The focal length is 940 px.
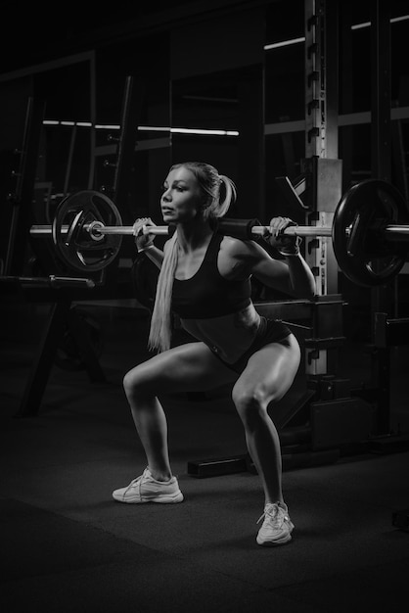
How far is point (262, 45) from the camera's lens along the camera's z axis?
6559mm

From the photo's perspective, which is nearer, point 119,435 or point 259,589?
point 259,589

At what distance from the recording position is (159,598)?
7.55 ft

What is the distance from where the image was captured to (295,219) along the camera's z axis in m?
5.59

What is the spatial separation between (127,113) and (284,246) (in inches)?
98.6

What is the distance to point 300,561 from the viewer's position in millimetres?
2590

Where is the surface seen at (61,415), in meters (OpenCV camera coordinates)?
(-0.75, 0.57, 4.93)

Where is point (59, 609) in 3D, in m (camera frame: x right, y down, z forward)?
(-0.34, 0.72, 2.24)

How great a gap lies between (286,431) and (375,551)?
3.60 feet

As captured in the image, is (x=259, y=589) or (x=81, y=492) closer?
(x=259, y=589)

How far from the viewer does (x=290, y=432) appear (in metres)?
3.71

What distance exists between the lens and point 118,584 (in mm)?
2406

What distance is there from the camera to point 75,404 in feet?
17.2

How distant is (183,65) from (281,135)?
966 millimetres

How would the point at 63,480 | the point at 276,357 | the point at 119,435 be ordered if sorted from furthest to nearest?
the point at 119,435
the point at 63,480
the point at 276,357

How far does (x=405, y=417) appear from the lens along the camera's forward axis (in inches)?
187

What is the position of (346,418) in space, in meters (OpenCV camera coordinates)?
(0.57, 0.45, 3.76)

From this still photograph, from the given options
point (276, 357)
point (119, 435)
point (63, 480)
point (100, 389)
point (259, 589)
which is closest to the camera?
point (259, 589)

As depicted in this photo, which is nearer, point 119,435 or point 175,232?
point 175,232

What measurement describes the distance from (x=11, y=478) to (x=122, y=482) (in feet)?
1.41

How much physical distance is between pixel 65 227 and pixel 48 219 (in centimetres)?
415

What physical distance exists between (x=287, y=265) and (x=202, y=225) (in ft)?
1.16

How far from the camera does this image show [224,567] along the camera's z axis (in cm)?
255
